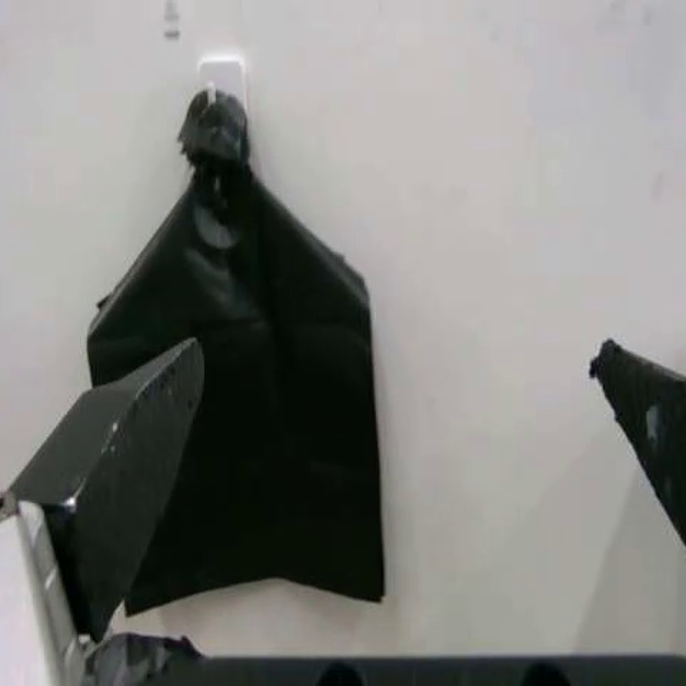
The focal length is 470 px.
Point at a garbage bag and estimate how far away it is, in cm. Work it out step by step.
Position in the image: (275, 496)
Edge pixels: (89, 358), (370, 341)
Apparent size = √((370 - 89)² + (358 - 341)²) = 282 px
Real size ≈ 29.2 cm
Distance = focal length × real size / apparent size = 470 × 29.2 / 282 = 48.7 cm
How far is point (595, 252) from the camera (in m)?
0.484
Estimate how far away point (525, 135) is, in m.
0.470
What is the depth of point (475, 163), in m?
0.477
